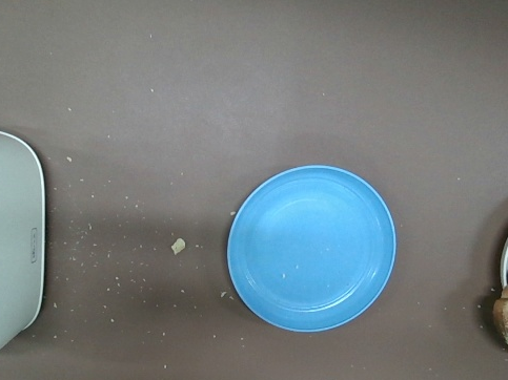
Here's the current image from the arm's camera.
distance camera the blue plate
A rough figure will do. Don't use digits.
forty-nine centimetres
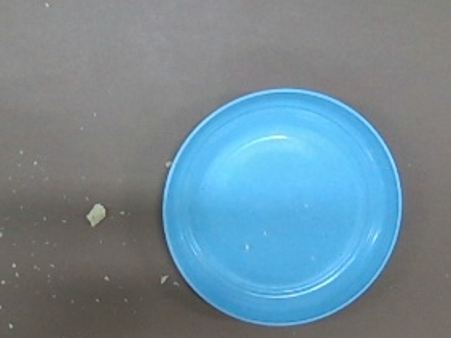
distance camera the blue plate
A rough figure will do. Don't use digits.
fifty-two centimetres
